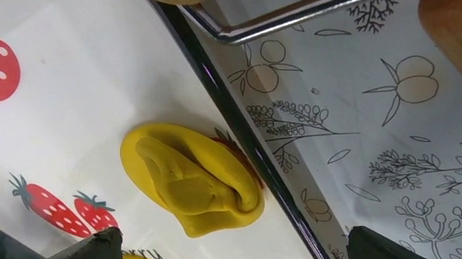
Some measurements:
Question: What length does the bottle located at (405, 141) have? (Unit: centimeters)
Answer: I don't see any bottle in this image.

